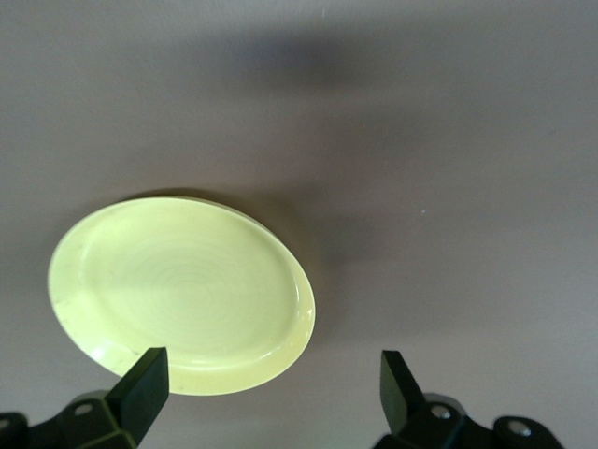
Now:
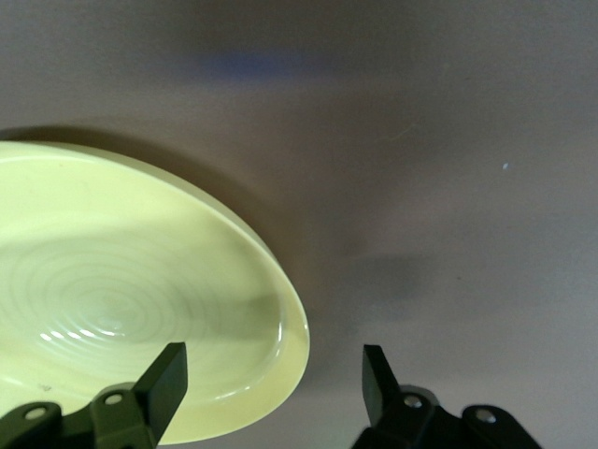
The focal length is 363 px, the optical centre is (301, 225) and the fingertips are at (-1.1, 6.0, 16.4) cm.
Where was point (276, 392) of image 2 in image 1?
[291, 354]
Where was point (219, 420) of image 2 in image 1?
[254, 376]
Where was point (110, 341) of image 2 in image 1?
[185, 318]
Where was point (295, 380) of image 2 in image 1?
[303, 346]
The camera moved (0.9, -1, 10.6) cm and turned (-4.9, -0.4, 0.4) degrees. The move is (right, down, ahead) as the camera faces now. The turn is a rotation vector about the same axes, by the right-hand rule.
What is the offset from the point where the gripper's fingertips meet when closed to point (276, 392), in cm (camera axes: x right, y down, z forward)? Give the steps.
In image 1: (291, 354)
Lens distortion: small
With the camera's turn undone = (291, 354) rotated by (4.9, 0.4, -0.4) degrees = (295, 320)
Disparity in y = 320 − 392 = -72 px
Pixels from centre = 320 − 225 = 95 px
Depth = (focal length × move down − pixels from centre × move ahead) ÷ disparity = (363 × (-1) − 95 × 10.6) ÷ (-72) = (-363 − 1007) ÷ (-72) = -1370 ÷ (-72) = 19.0 cm
Right of the camera = (x − centre x) × depth ÷ focal length = (276 − 301) × 19.0 ÷ 363 = -1.3 cm
Down from the camera = (y − centre y) × depth ÷ focal length = (392 − 225) × 19.0 ÷ 363 = 8.7 cm
From the fingertips = (right, down, depth) − fingertips = (-1.3, 8.7, 19.0) − (-1.1, 6.0, 16.4) = (-0.2, 2.7, 2.6) cm
Between the fingers? no
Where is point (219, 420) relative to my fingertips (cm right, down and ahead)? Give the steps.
In image 1: (254, 376)
Lens distortion: small
With the camera's turn undone = (254, 376) rotated by (4.9, 0.4, -0.4) degrees = (259, 341)
Disparity in y = 341 − 420 = -79 px
Pixels from centre = 341 − 225 = 116 px
Depth = (focal length × move down − pixels from centre × move ahead) ÷ disparity = (363 × (-1) − 116 × 10.6) ÷ (-79) = (-363 − 1229.6) ÷ (-79) = -1592.6 ÷ (-79) = 20.2 cm
Right of the camera = (x − centre x) × depth ÷ focal length = (219 − 301) × 20.2 ÷ 363 = -4.6 cm
Down from the camera = (y − centre y) × depth ÷ focal length = (420 − 225) × 20.2 ÷ 363 = 10.9 cm
From the fingertips = (right, down, depth) − fingertips = (-4.6, 10.9, 20.2) − (-1.1, 6.0, 16.4) = (-3.5, 4.9, 3.8) cm
Between the fingers? no
